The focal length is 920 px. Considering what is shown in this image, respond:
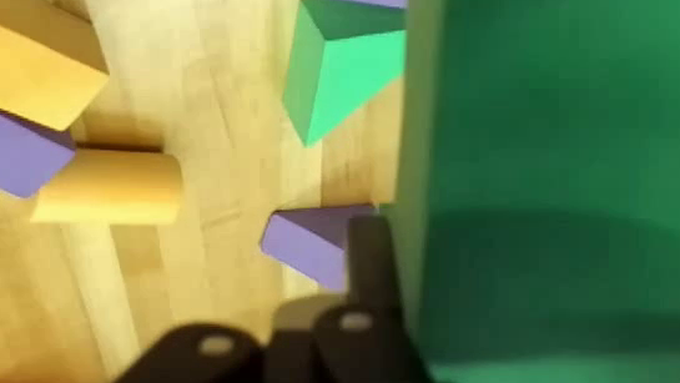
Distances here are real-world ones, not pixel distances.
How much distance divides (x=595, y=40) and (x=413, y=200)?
0.034 metres

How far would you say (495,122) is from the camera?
11.2 cm

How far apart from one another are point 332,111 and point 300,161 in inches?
3.58

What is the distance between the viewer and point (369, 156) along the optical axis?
0.581 m

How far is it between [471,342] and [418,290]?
0.036ft

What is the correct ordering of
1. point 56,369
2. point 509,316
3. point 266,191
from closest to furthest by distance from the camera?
point 509,316 → point 266,191 → point 56,369

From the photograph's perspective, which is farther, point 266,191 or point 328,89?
point 266,191

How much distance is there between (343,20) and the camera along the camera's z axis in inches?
17.66

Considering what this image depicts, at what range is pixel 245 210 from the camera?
576mm

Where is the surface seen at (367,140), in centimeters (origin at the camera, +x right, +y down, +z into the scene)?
(1.7, -3.2, 56.7)

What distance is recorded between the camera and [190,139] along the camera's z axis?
510 millimetres

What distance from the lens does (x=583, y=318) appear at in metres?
0.126

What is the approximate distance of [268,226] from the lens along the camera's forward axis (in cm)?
59.0

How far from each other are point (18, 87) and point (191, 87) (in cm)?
11.0

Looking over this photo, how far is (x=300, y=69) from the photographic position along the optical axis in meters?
0.477

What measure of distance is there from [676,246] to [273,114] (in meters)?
0.412

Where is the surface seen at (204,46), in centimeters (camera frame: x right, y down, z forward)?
(-6.9, -7.4, 46.3)

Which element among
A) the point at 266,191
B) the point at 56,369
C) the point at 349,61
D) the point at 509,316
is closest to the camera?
the point at 509,316

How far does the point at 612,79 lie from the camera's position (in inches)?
4.29

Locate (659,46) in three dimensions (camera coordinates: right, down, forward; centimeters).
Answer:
(3.7, -1.7, 10.7)

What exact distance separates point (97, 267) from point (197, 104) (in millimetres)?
138

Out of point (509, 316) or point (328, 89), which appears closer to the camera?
point (509, 316)

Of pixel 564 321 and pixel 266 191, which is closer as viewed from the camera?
pixel 564 321
